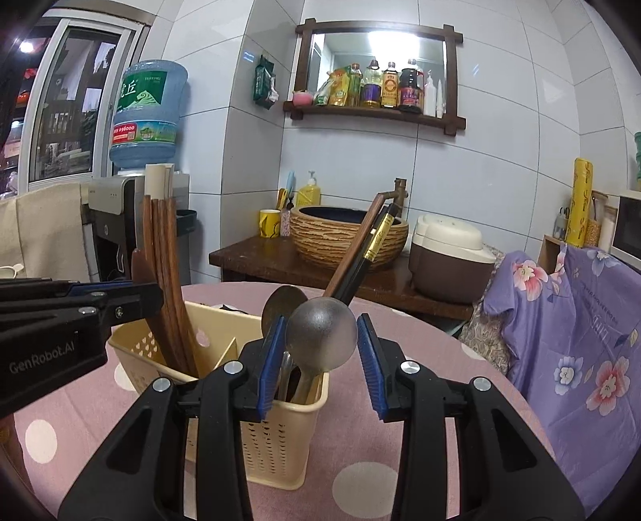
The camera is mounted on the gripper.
Checking the grey metal spoon located at x=321, y=339 against the spot at x=460, y=271, the one with less depth is the grey metal spoon located at x=321, y=339.
When the cream plastic utensil holder located at x=281, y=433 and the spot at x=167, y=120 are compared by distance to the camera, the closer is the cream plastic utensil holder located at x=281, y=433.
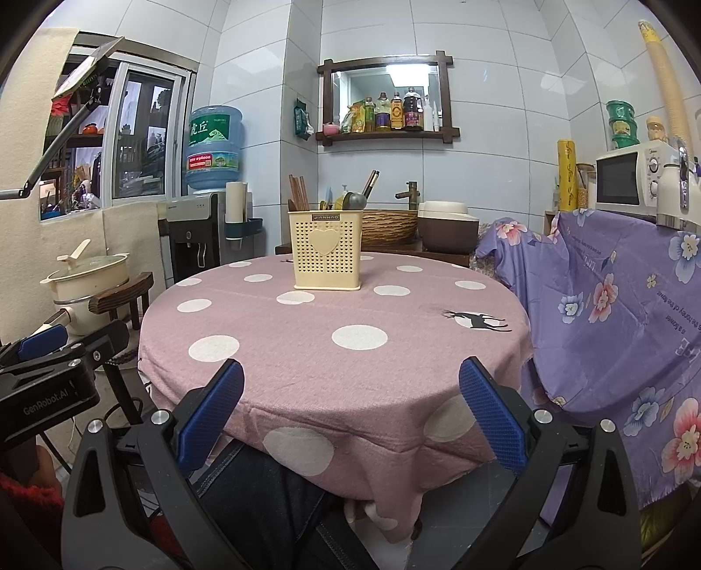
Checking the metal ladle located at x=356, y=201 against the spot at x=380, y=97, the one with less depth is the metal ladle located at x=356, y=201.
When the spot at x=250, y=61 and the heart emblem located at x=327, y=250 are compared by distance to the camera, the closer is the heart emblem located at x=327, y=250.
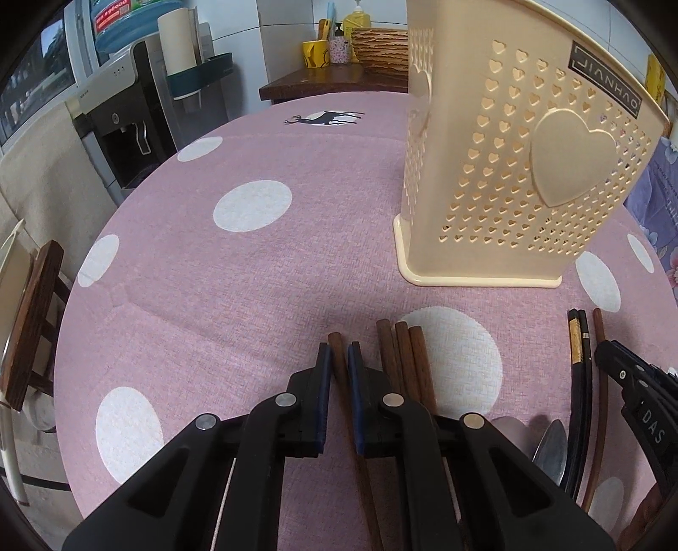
Checking the cream perforated plastic utensil holder located at x=508, y=169 against the spot at x=491, y=481, the one with less depth is the spot at x=491, y=481.
When the pink polka-dot tablecloth located at x=211, y=276 and the spot at x=485, y=162 are compared by distance to the camera, the closer is the spot at x=485, y=162.
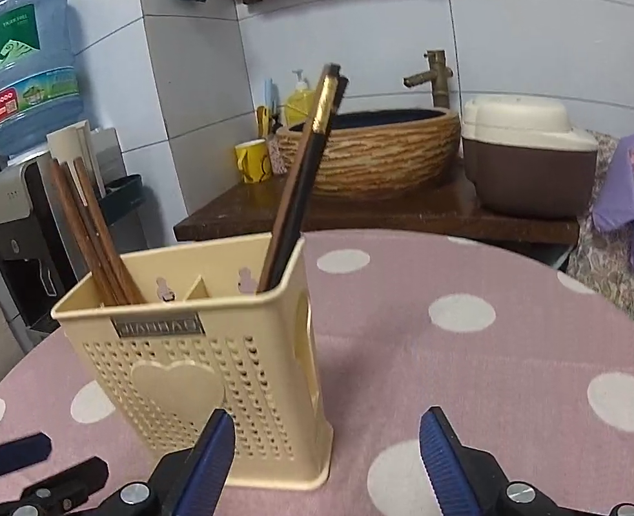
Checking the spot at x=487, y=337 against the spot at x=314, y=23, the one with less depth is the spot at x=487, y=337.
When the spot at x=70, y=478 and the spot at x=82, y=134 are compared by distance to the camera, the closer is the spot at x=70, y=478.
